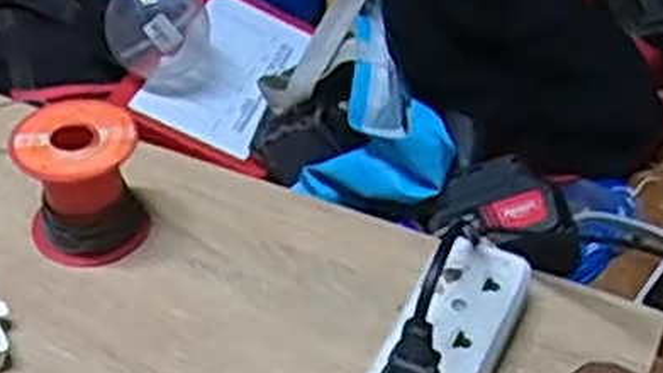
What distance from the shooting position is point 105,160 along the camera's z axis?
446 mm

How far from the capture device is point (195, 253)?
477 mm

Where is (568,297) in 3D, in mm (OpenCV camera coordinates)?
(105, 49, 457)

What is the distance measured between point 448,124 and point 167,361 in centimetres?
53.1

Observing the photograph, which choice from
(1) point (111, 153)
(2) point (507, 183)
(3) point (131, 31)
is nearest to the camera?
(1) point (111, 153)

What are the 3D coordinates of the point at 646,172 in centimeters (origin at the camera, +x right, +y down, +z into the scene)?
(28.3, -1.3, 93.8)

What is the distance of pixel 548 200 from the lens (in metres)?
0.82

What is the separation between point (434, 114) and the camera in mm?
918

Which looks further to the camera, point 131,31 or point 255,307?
point 131,31

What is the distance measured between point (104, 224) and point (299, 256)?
0.286 ft

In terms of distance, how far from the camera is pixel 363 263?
471mm

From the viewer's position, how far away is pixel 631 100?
0.89 m

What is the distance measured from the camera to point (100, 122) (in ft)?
1.52

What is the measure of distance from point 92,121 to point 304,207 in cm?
10.6

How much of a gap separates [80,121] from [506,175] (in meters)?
0.46

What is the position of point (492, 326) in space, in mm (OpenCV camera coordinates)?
(65, 56, 418)

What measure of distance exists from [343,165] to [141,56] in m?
0.22

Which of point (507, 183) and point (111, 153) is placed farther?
point (507, 183)

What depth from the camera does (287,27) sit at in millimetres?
1066

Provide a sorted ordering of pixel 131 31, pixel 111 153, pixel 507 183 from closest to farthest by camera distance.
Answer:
1. pixel 111 153
2. pixel 507 183
3. pixel 131 31

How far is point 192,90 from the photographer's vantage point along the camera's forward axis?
1004 millimetres

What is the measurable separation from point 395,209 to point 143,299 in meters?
0.46
